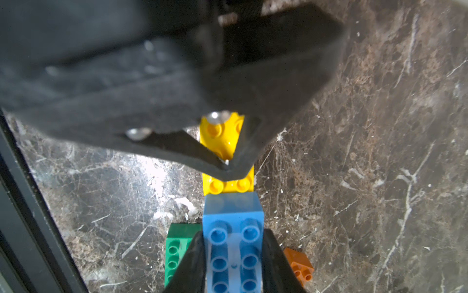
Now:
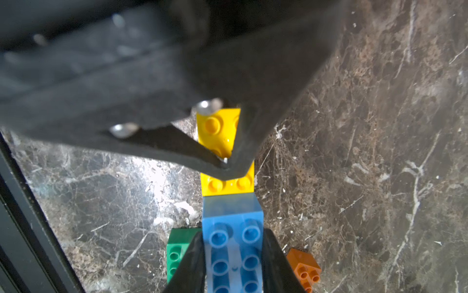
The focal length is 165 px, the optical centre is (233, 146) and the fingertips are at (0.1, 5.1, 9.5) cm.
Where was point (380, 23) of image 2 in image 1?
[382, 34]
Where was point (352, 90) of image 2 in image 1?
[352, 97]
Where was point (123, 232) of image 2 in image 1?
[124, 224]
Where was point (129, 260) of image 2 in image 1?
[128, 252]
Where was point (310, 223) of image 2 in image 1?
[306, 224]
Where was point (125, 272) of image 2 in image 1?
[124, 264]
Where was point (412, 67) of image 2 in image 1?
[411, 78]
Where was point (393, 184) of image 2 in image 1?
[387, 190]
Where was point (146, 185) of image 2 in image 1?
[148, 180]
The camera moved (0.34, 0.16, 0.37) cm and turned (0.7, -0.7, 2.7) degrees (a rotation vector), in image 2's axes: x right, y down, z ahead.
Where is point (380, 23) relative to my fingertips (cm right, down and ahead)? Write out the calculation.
Match in image 1: (382, 34)
Lens distortion: small
Without the rotation = (382, 34) rotated by (-0.7, 0.7, -2.7) degrees = (379, 29)
Shift in y = 29 − 23 = 6 px, too small to triangulate
Depth ≈ 14.7 cm
Right of the camera ≈ 13.2 cm
Down from the camera ≈ -10.2 cm
Offset = (right, down, depth) − fingertips = (13.2, -10.2, 14.7) − (0.1, 5.1, 9.5) = (13.1, -15.3, 5.2) cm
If I closed now, would that point be between the fingertips? no
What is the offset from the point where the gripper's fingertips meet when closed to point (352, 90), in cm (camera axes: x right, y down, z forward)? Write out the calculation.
Match in image 1: (352, 97)
Lens distortion: small
Without the rotation = (352, 97) rotated by (-0.7, 0.7, -2.7) degrees = (352, 93)
Shift in y = 93 − 90 = 3 px, too small to triangulate
Depth ≈ 15.8 cm
Right of the camera ≈ 11.5 cm
Down from the camera ≈ -5.0 cm
Offset = (right, down, depth) − fingertips = (11.5, -5.0, 15.8) − (0.1, 5.1, 9.5) = (11.4, -10.1, 6.3) cm
If I closed now, would that point be between the fingertips? no
